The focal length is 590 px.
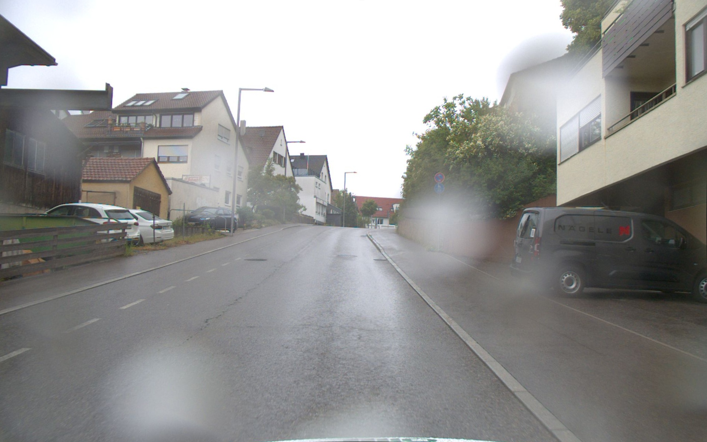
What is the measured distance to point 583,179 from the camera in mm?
18813

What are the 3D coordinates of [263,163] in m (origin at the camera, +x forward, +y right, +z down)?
(58.48, -9.48, -5.02)

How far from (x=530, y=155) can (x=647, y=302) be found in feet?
45.7

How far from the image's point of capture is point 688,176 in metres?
15.4

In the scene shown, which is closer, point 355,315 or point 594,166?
point 355,315

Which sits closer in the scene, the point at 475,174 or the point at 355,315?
the point at 355,315

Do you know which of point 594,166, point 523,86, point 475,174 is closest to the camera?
point 594,166

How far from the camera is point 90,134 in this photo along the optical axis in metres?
50.3

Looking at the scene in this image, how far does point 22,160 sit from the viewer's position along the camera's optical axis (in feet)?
74.1

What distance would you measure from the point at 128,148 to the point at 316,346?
4814 cm

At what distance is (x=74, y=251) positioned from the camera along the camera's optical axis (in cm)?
1661

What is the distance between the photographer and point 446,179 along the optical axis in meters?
27.1

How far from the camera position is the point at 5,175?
21.6m

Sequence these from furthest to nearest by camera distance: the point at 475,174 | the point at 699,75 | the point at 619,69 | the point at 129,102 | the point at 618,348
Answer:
the point at 129,102 > the point at 475,174 > the point at 619,69 > the point at 699,75 > the point at 618,348

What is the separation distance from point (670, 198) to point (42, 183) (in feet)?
73.5

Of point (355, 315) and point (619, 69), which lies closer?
point (355, 315)

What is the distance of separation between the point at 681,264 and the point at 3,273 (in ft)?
41.0

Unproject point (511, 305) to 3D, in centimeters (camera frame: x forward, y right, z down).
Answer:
(1018, 260, 144)

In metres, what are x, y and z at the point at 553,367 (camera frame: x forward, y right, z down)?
(5.94, 1.94, 1.43)

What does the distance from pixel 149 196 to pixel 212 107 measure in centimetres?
2123

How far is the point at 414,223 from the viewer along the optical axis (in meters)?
35.8

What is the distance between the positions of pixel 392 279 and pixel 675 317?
673cm

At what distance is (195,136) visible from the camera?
48.2m
